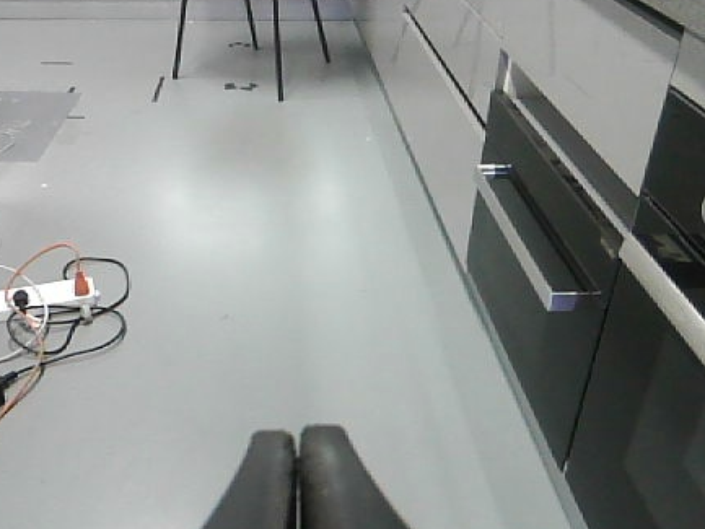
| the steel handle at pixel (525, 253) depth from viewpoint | 1.3 meters |
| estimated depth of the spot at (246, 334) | 1.7 meters |
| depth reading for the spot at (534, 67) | 1.3 meters |
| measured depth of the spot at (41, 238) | 2.0 meters |
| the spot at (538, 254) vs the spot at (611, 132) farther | The spot at (538, 254) |
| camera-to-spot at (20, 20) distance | 3.6 meters |
